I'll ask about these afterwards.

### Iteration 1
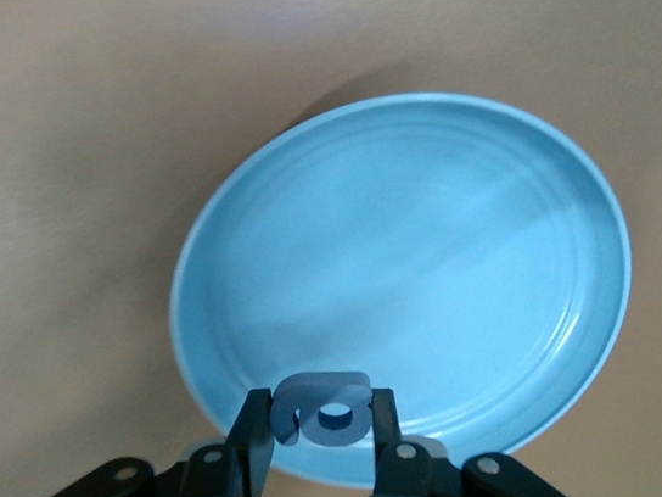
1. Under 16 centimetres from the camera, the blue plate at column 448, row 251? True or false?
False.
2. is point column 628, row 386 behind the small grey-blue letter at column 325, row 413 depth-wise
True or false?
True.
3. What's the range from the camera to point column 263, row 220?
About 19.8 centimetres.

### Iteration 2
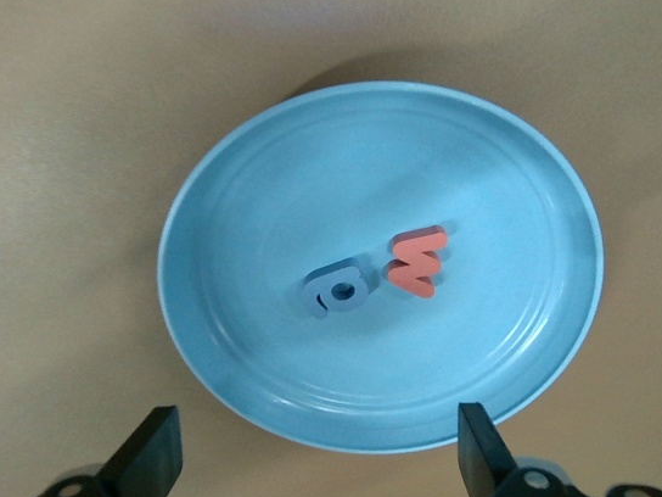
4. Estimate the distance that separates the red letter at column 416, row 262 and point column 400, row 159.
About 4.9 centimetres.
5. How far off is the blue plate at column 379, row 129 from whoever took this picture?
About 19.3 centimetres.
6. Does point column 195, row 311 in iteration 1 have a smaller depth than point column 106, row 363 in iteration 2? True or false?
True.
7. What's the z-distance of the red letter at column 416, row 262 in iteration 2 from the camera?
About 21.8 centimetres.
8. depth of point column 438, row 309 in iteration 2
About 23.5 centimetres.
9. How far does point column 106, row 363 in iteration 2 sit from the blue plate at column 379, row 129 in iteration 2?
About 19.9 centimetres.
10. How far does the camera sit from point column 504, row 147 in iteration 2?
About 18.9 centimetres.
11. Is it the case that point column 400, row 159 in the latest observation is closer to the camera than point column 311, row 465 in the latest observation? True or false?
True.
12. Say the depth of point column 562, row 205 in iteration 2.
About 19.5 centimetres.
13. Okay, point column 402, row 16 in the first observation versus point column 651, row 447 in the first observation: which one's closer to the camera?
Point column 402, row 16 in the first observation.
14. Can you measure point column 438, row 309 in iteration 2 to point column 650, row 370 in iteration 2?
About 13.2 centimetres.
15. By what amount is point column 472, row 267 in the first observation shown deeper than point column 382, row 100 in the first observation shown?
About 5.7 centimetres.
